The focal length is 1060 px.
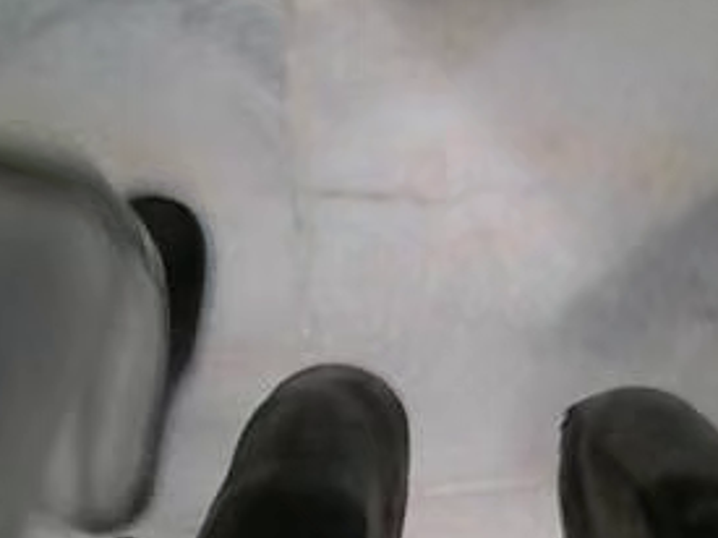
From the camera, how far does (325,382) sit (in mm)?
94

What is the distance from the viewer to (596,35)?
62.2cm

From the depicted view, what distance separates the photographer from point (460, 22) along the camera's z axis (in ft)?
2.014

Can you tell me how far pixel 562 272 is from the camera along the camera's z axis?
63.8 centimetres

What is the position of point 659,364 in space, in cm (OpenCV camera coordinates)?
(18.8, 6.0, 65.3)

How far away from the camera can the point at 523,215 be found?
631 millimetres

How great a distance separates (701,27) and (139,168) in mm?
337

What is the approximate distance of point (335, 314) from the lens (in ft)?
2.058

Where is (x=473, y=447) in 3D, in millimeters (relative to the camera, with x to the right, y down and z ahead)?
(70, 111, 646)

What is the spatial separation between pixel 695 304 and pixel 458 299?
153 millimetres

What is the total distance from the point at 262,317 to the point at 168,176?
0.312 feet

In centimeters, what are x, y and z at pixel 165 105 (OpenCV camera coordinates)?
(-10.7, -8.9, 60.5)

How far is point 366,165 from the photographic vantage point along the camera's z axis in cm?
61.9

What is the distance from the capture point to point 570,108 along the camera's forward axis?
2.053 ft

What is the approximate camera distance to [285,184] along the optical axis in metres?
0.616

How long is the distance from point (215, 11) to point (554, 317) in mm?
263

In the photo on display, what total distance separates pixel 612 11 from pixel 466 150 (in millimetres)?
117

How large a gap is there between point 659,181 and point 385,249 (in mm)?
172
